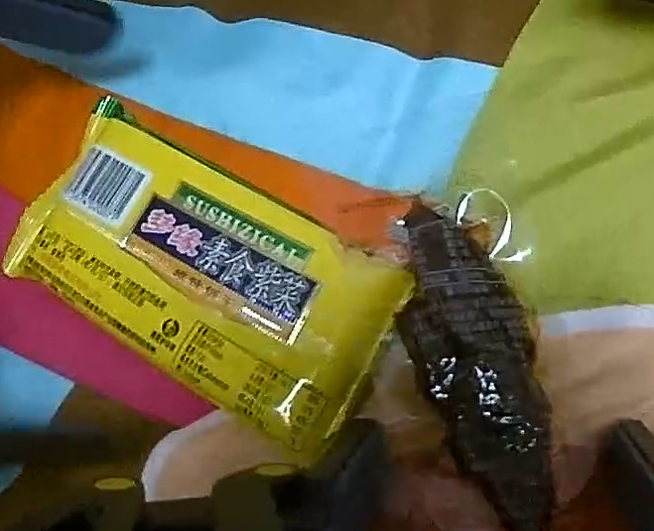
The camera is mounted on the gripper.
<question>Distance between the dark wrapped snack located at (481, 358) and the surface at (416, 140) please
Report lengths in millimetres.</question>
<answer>63</answer>
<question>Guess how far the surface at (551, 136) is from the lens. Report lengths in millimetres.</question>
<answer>172</answer>
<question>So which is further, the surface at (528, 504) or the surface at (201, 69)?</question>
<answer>surface at (201, 69)</answer>
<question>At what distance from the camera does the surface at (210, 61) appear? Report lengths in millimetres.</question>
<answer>211</answer>
